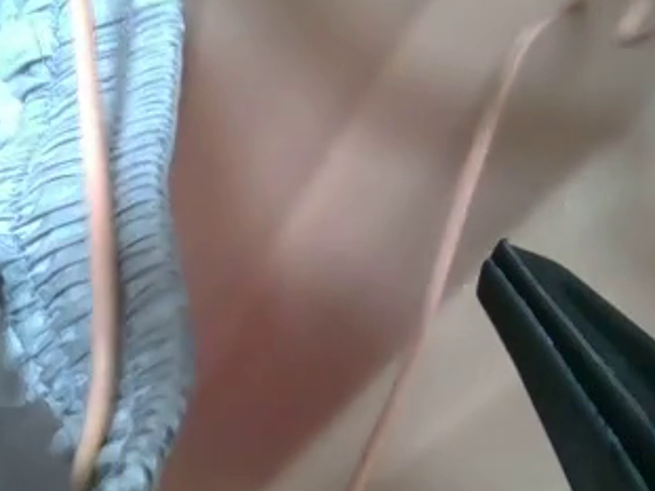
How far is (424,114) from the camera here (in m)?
0.346

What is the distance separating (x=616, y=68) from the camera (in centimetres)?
31.5

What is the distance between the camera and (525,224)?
1.246ft

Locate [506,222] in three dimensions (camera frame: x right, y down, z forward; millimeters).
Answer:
(91, -11, 381)

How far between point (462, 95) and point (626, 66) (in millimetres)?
65

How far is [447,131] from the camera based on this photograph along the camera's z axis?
1.144ft

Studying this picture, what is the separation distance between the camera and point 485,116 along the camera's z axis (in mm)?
341

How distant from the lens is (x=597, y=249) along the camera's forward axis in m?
0.388

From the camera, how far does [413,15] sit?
31.9cm

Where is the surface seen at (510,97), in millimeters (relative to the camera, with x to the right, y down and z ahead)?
(80, -66, 331)

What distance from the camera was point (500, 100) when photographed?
33.2cm

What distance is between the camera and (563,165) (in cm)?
35.3

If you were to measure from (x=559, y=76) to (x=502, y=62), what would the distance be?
25mm

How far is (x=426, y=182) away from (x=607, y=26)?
106 mm

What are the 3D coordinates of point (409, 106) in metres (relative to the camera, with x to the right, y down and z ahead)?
(0.037, -0.067, 0.346)
